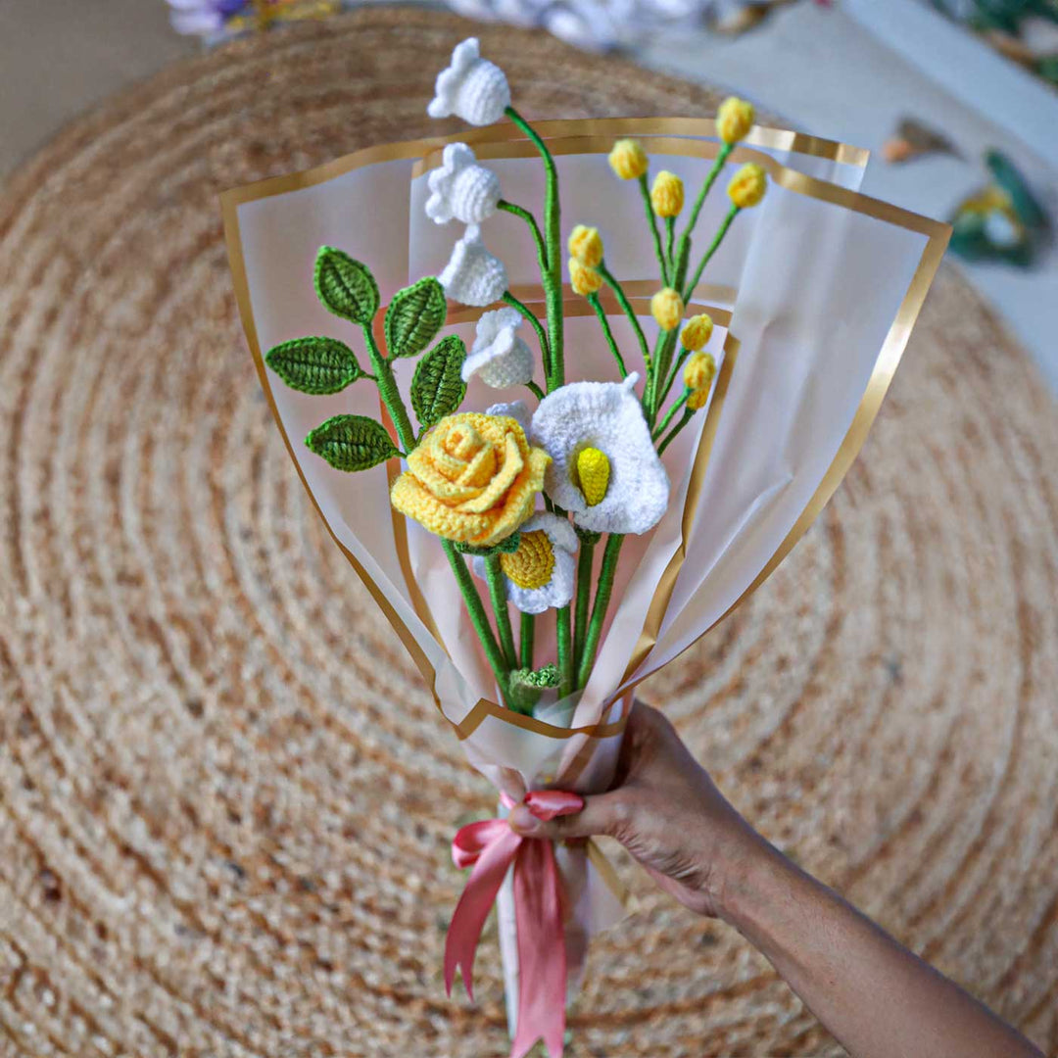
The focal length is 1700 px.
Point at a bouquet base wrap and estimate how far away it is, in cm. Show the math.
Position in the image: (725, 467)
Endpoints: (509, 1001), (712, 124)
Size in pixels = sqrt((712 - 509)^2 + (1001 - 124)^2) = 900 px
True size ≈ 44.8 cm
Depth = focal length * true size / size in pixels = 1700 * 44.8 / 900 = 84.6 cm
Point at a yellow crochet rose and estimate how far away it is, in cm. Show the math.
Position in the image: (472, 479)
Endpoints: (394, 504), (546, 454)
Size in pixels = sqrt((546 - 394)^2 + (504 - 454)^2) = 160 px
True size ≈ 7.0 cm
Depth = focal length * true size / size in pixels = 1700 * 7.0 / 160 = 74.4 cm
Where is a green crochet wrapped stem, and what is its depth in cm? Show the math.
Position in the image: (553, 251)
Endpoints: (512, 107), (560, 384)
Size in pixels = sqrt((560 - 512)^2 + (384 - 107)^2) = 281 px
True size ≈ 12.9 cm
Depth = focal length * true size / size in pixels = 1700 * 12.9 / 281 = 78.0 cm
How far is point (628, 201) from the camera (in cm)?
85.9
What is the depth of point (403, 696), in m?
1.265
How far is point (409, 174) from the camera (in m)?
0.835
